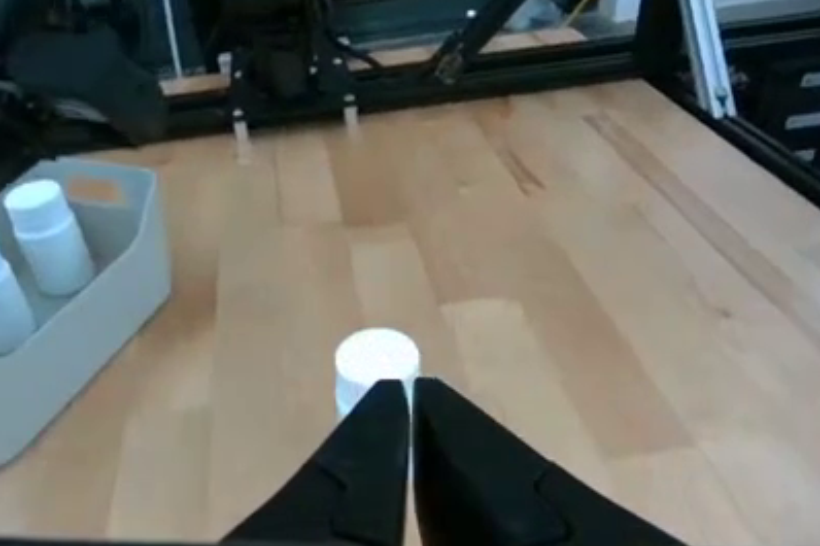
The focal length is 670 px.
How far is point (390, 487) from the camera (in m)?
0.070
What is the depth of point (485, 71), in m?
0.657
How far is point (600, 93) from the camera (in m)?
0.641
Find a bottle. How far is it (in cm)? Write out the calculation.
Position in the image: (42, 217)
Edge pixels: (20, 250), (77, 226)
Apparent size = √((77 - 20)² + (250 - 226)²) = 62 px
True size ≈ 3.8 cm
Distance from the camera = focal length · true size / apparent size = 670 · 3.8 / 62 = 41.1 cm
